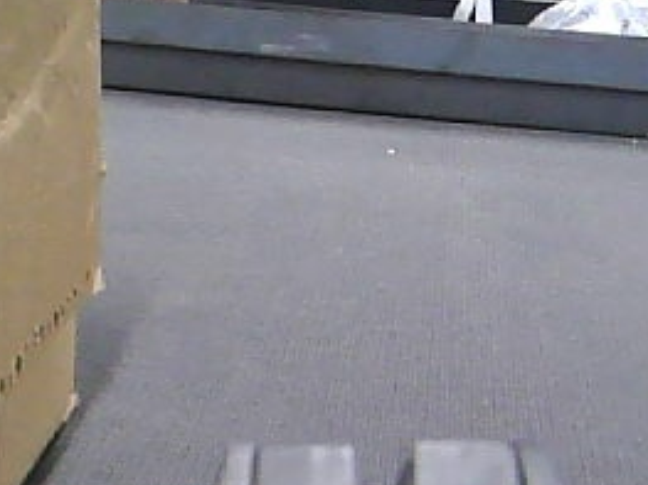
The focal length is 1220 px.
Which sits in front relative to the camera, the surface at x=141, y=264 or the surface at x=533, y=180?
The surface at x=141, y=264.
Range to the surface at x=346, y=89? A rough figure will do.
1.31 m.
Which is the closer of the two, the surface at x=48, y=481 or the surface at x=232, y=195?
The surface at x=48, y=481.
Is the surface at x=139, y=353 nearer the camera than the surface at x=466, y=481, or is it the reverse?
The surface at x=466, y=481.
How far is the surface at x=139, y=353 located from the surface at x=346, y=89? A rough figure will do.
0.79 m.
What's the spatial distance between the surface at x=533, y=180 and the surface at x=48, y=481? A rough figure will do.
0.49 m.
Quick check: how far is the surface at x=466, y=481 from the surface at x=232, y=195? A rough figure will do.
0.69 m.
